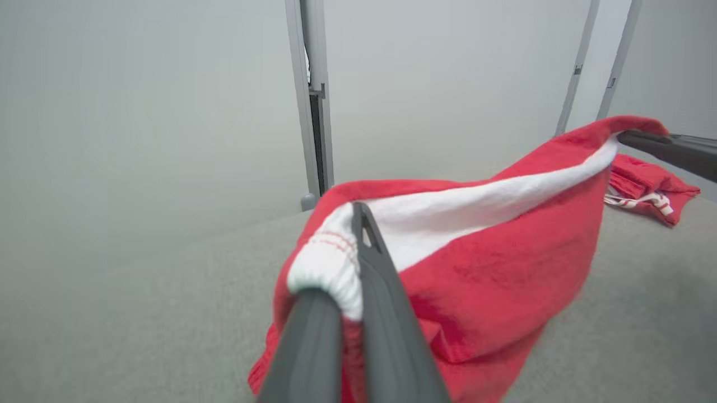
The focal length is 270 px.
| distance from camera to point <638, 359> | 19.2 centimeters |
| less depth (point <562, 120> vs point <553, 15>) | Point <553, 15> |
| point <206, 129> range from camera | 57.3 centimeters |
| point <135, 347> distance from viewpoint | 21.1 centimeters |
| camera-to-point <153, 299> distance | 25.9 centimeters |
| point <222, 34> camera depth | 50.8 centimeters |
| straight-line distance point <553, 15> to point <562, 120> | 39.8 centimeters |
